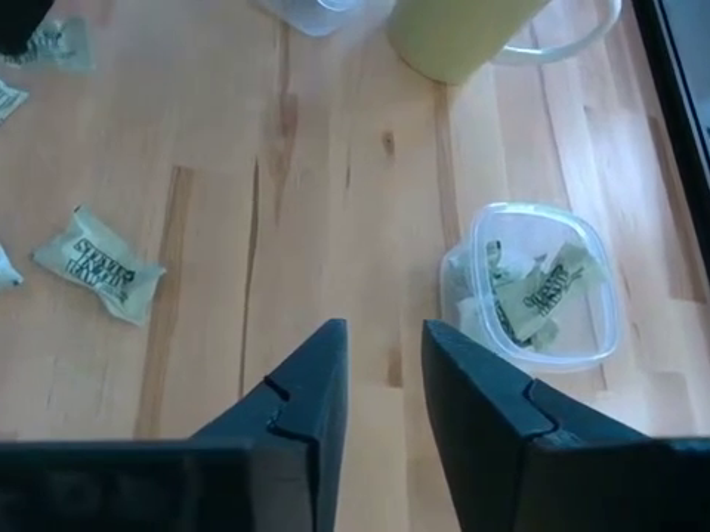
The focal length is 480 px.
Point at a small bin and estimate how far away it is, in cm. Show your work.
Location: (531, 228)
Edges: (441, 288), (613, 288)
Size in the image = 613 − 441 = 172 px
True size ≈ 9.2 cm
Distance = focal length × true size ÷ size in the image = 480 × 9.2 ÷ 172 = 25.7 cm
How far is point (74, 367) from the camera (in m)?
0.21
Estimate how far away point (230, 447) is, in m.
0.04
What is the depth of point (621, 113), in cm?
41.0
